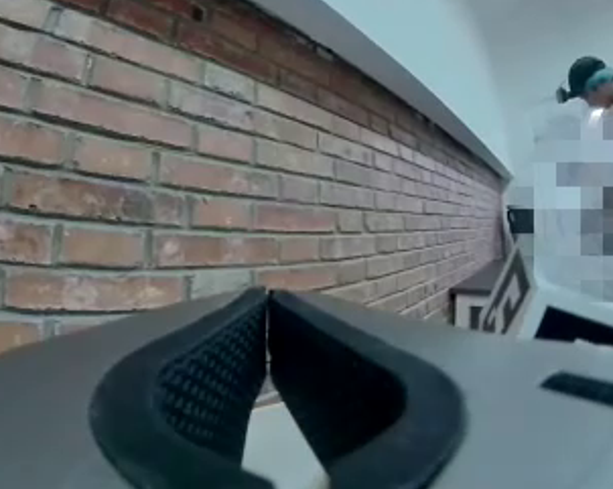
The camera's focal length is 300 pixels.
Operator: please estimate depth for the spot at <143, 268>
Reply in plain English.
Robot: I'd say 39.9 centimeters.
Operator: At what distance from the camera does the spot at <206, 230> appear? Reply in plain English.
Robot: It's 46.9 centimeters away.
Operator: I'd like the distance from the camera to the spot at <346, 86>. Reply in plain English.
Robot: Estimated at 76.5 centimeters.
